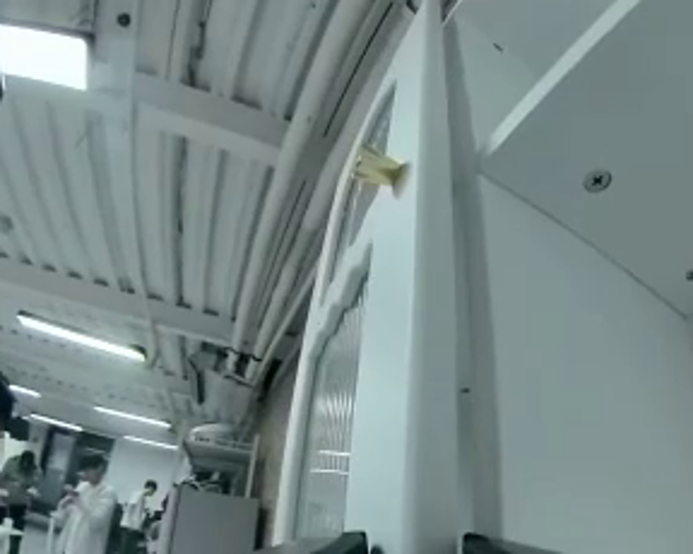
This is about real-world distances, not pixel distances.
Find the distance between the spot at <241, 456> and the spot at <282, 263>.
1.71 meters
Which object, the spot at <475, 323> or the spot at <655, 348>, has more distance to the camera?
the spot at <655, 348>
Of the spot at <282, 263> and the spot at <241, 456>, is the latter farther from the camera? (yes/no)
yes
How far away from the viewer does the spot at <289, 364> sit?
2.72 meters
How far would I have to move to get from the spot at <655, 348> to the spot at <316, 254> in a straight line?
1.61 meters
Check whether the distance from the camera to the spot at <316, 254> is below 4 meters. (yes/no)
yes
